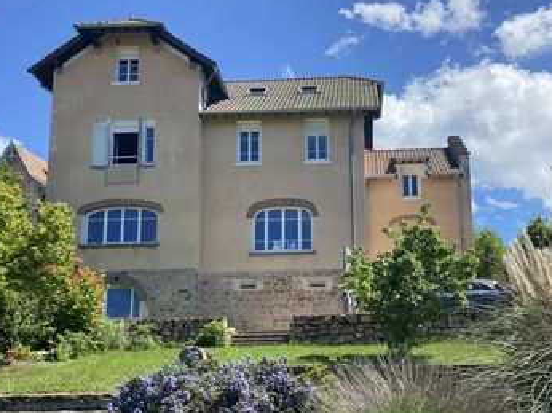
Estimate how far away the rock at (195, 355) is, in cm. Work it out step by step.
Edge pixels: (178, 357), (207, 354)
Actual size ~ 31.7 cm
Size in the image = sqrt((207 - 178)**2 + (357 - 354)**2) = 29 px
Focal length ~ 660 px
Depth = focal length * actual size / size in the image = 660 * 31.7 / 29 = 721.4 cm
